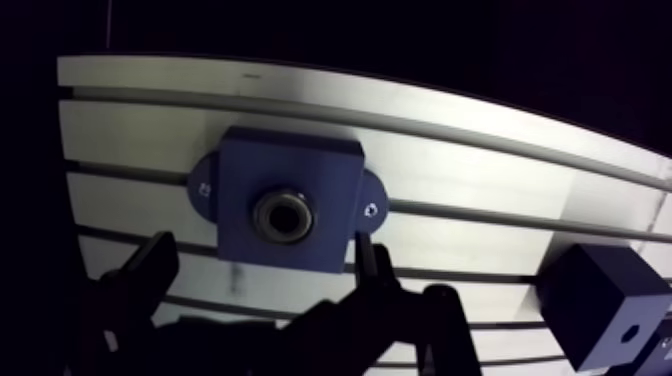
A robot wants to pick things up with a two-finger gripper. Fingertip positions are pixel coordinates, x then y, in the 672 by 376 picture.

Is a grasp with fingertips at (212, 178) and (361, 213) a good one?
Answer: Yes

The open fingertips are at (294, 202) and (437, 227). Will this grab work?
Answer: No

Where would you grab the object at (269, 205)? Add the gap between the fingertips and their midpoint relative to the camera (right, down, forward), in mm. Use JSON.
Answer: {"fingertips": [[211, 187], [364, 206]], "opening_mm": 90, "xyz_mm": [-26, -1, 221]}

